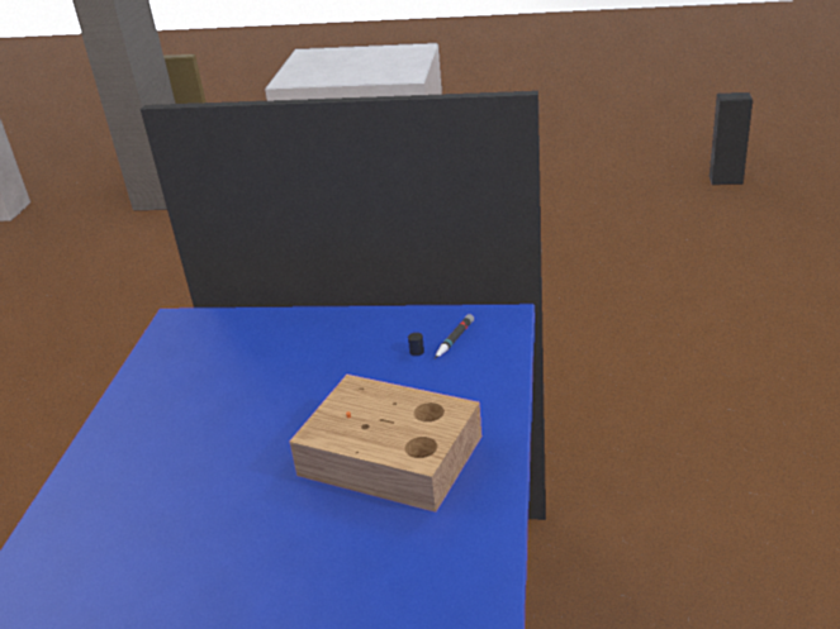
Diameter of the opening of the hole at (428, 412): 0.040 meters
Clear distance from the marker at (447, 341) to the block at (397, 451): 0.134 meters
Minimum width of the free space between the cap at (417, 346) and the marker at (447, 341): 0.023 meters
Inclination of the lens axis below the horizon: 32°
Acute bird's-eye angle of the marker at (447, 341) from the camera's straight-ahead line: 32°
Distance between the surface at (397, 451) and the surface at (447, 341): 0.304 meters
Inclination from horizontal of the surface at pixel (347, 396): 0°
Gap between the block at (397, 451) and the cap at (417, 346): 0.139 meters
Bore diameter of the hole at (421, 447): 0.040 meters
